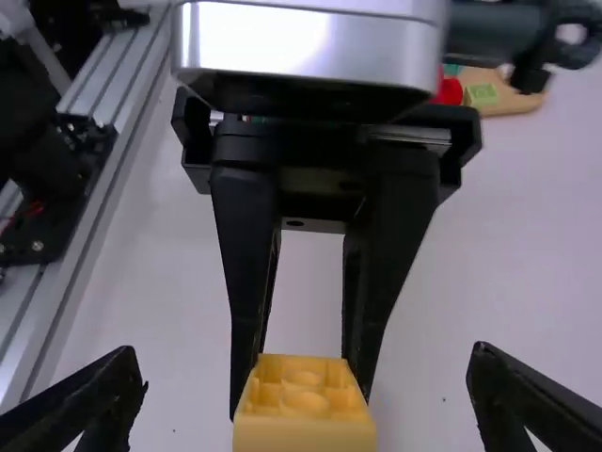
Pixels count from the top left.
the yellow block at x=302, y=404 from gripper fingertips (inches) = 0.4
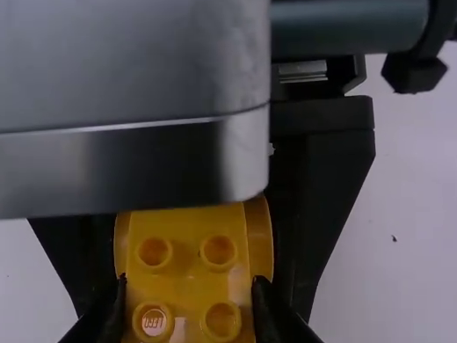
the yellow block at x=191, y=262 from gripper fingertips (inches) = 0.5
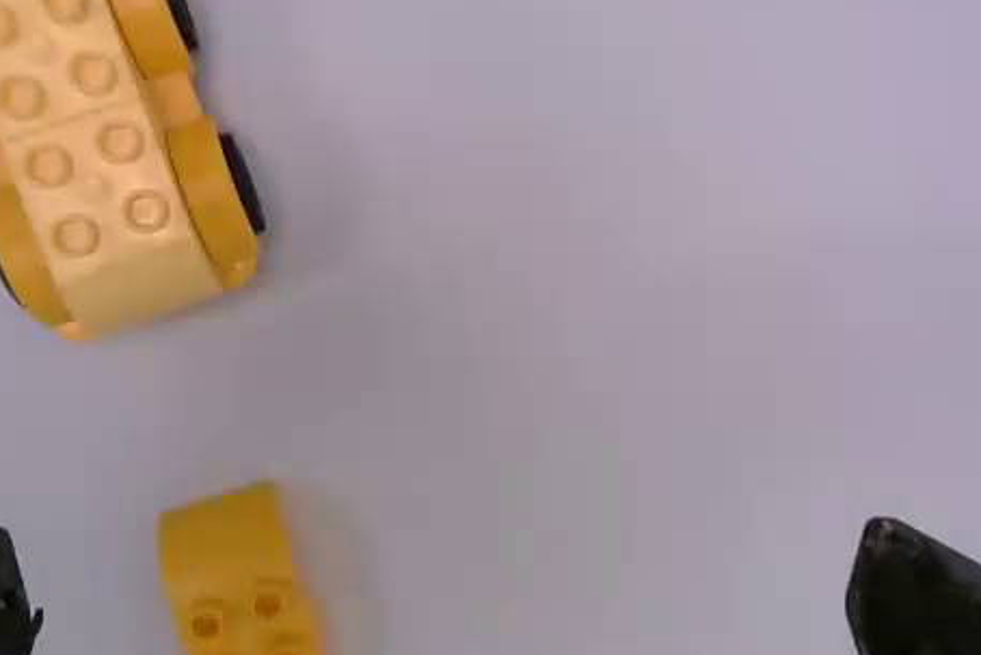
the yellow block at x=240, y=599 from gripper fingertips (inches) = 5.2
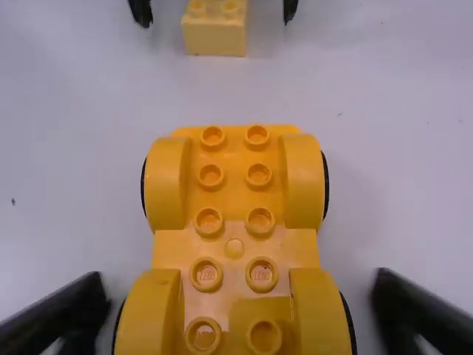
the block at x=212, y=24 from gripper fingertips (inches) = 4.8
